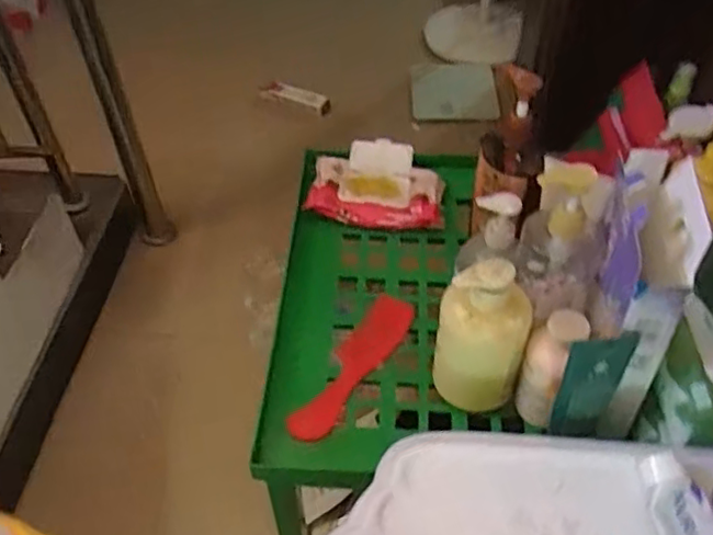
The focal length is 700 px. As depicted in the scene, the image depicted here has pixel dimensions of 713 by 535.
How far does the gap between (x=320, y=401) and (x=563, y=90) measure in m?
1.56

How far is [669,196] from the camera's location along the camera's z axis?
60.9cm

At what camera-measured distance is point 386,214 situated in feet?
2.97

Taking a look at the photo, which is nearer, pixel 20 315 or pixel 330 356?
pixel 330 356

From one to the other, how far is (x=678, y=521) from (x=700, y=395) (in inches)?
4.42

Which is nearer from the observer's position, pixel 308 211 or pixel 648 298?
pixel 648 298

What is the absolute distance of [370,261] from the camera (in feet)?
2.98

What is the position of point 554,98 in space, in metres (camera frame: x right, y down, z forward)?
(0.590, -0.505, 2.072)

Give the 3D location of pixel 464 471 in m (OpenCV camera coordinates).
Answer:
(0.090, 0.171, 0.582)

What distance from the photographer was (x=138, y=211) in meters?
1.86

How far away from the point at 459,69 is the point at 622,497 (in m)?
1.78

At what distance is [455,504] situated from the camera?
566 mm

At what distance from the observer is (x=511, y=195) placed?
0.72 meters

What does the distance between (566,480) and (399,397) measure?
0.23 metres

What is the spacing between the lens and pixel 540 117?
2120 mm

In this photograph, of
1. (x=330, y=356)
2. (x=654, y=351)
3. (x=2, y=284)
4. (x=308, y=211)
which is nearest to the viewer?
(x=654, y=351)

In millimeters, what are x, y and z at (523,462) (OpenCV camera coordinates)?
(142, 165, 589)

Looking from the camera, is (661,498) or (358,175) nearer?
(661,498)

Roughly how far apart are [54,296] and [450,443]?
3.668 feet

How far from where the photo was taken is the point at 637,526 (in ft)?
1.77

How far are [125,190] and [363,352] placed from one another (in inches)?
48.46

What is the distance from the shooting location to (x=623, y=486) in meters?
0.56

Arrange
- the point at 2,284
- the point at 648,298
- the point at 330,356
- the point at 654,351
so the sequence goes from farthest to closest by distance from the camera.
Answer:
the point at 2,284 → the point at 330,356 → the point at 654,351 → the point at 648,298
